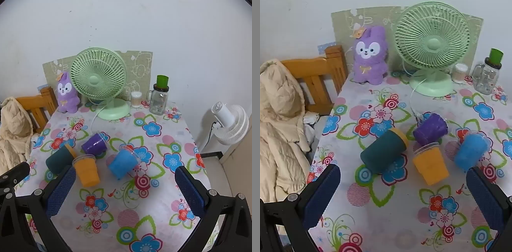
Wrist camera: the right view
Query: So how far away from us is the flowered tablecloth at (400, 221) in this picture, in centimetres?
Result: 27.3 centimetres.
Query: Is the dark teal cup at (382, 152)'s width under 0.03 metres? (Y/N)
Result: N.
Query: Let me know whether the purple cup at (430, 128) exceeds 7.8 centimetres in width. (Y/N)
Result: N.
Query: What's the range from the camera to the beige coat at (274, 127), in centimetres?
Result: 47.3 centimetres.
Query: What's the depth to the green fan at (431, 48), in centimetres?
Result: 35.7 centimetres.
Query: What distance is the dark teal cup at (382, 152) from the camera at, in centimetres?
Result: 33.0 centimetres.
